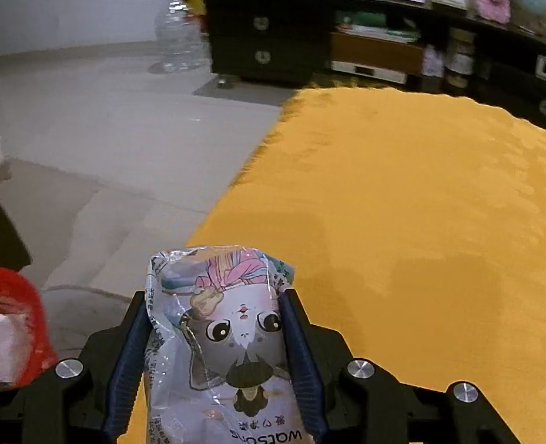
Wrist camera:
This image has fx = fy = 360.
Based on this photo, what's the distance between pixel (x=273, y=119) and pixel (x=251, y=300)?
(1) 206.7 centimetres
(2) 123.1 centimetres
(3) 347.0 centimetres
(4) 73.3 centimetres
(2)

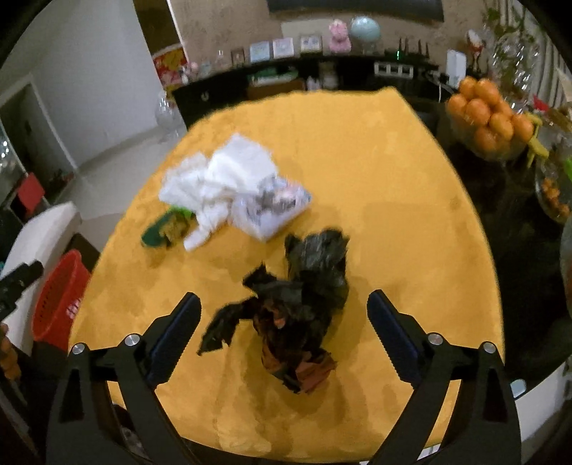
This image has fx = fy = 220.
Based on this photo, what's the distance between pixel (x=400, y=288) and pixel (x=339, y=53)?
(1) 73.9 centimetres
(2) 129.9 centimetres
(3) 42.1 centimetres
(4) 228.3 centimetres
(2)

